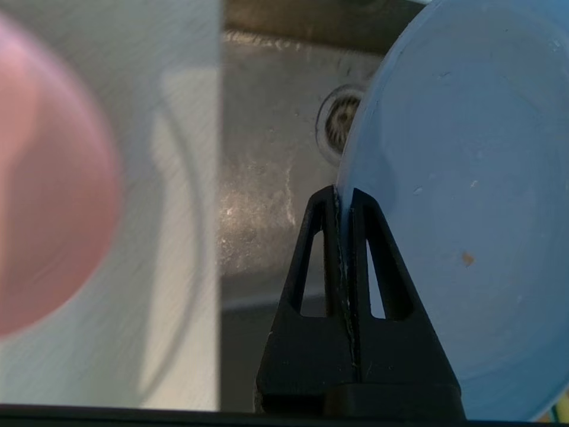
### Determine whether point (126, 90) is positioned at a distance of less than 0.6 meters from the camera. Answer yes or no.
Yes.

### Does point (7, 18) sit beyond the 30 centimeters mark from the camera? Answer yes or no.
No.

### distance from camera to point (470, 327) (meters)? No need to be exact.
0.18 meters.

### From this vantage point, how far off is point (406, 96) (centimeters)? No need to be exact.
14 centimeters.

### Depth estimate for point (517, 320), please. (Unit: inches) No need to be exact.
7 inches.

